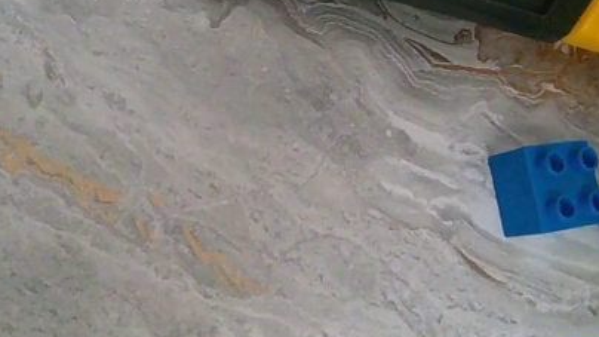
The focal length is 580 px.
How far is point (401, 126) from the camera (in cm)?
21.4
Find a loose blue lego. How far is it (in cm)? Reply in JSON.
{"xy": [550, 187], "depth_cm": 20.6}
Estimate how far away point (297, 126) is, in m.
0.20
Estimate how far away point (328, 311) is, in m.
0.19
